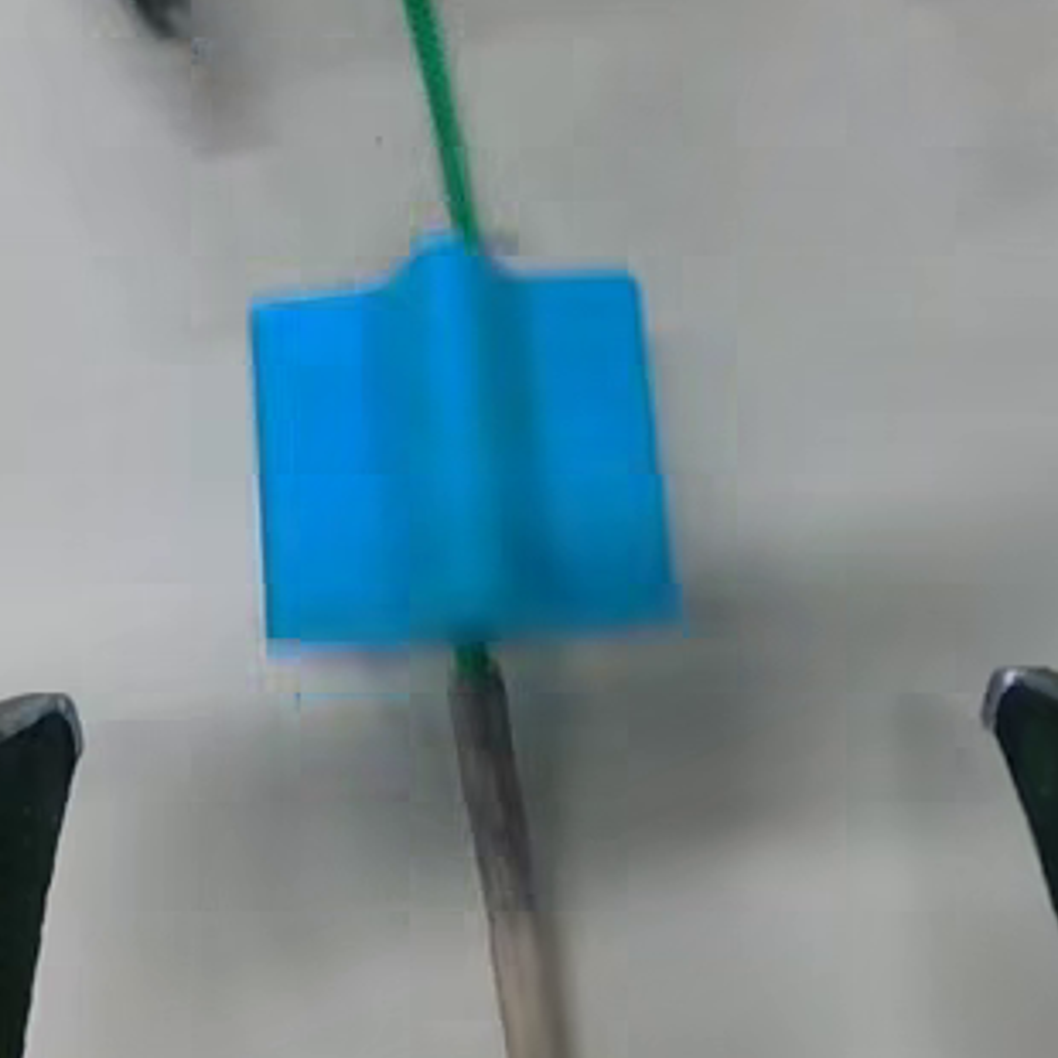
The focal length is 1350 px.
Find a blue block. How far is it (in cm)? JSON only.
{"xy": [459, 452], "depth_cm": 10.4}
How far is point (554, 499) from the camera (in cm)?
10.8
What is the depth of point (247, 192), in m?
0.133
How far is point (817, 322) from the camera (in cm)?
12.8
